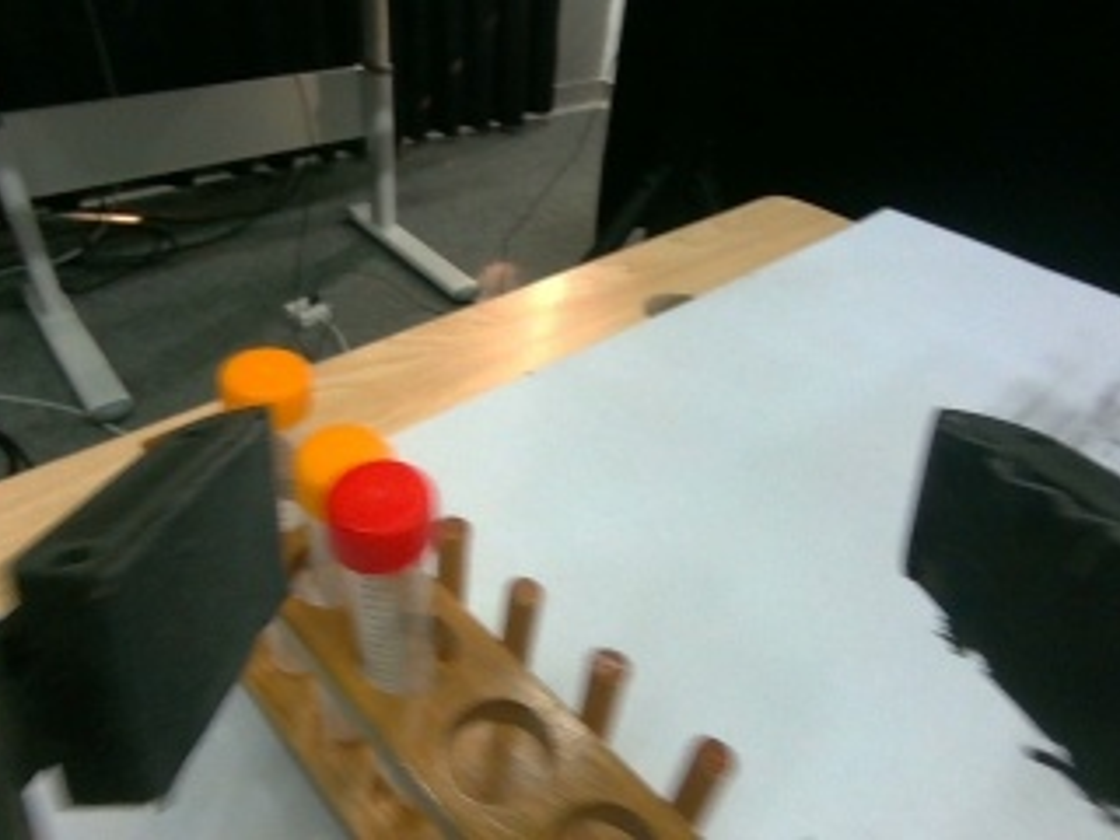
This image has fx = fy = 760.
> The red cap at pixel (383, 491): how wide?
1.8cm.
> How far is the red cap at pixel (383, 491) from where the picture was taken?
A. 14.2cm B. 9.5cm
A.
